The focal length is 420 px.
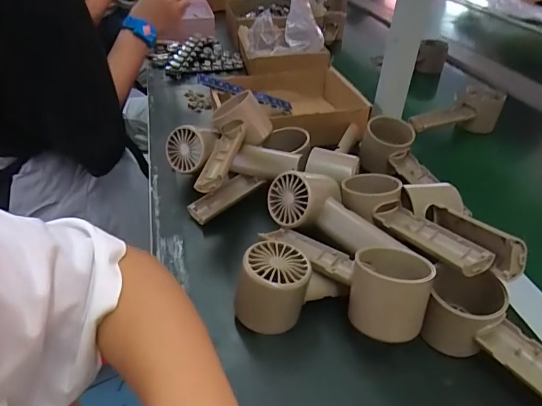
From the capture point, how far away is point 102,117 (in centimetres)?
74.5

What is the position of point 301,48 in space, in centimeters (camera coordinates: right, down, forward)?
(5.3, -27.1, 73.7)

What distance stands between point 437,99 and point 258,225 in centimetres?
65.1

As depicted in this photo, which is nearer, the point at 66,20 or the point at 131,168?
the point at 66,20

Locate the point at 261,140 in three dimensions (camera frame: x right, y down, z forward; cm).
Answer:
(-1.1, -7.3, 49.1)

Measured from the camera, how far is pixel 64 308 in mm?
249

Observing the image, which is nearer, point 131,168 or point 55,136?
point 55,136

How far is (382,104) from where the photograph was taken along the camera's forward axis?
0.598 meters

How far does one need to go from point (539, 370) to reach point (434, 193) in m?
0.174

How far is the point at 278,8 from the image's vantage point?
1.033 metres

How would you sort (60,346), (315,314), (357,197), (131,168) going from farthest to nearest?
(131,168)
(357,197)
(315,314)
(60,346)

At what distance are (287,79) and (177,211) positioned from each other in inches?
14.22

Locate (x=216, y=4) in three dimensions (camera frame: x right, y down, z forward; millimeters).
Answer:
(-152, -550, 1166)

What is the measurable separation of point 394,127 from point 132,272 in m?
0.365

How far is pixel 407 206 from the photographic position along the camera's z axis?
40.7cm

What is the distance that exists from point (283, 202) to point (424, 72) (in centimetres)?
61.0

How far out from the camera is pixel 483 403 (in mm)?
299

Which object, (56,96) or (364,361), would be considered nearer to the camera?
(364,361)

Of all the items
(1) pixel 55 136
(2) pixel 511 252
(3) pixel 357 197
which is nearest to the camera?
(2) pixel 511 252

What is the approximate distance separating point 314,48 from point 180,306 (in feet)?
2.002

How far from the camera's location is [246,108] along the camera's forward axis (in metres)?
0.459

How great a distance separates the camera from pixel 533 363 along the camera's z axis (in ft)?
0.984

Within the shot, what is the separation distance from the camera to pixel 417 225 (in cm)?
38.3
